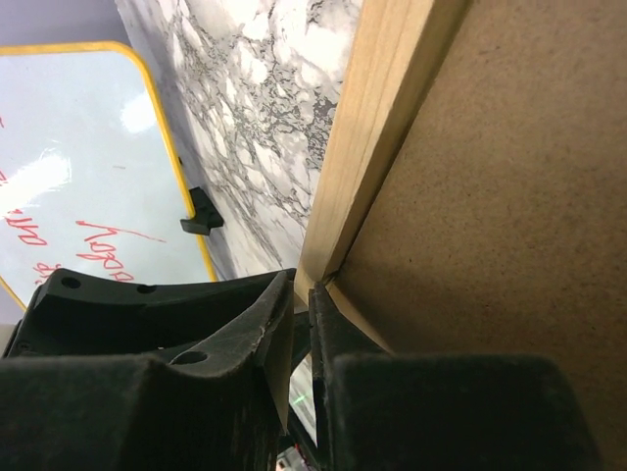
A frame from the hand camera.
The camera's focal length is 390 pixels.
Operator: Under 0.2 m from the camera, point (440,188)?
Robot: Yes.
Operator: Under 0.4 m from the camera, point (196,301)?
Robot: Yes.
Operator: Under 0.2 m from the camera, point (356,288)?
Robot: Yes.
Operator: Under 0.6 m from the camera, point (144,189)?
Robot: Yes.
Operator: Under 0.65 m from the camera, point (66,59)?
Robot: Yes.
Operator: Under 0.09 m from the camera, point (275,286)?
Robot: No.
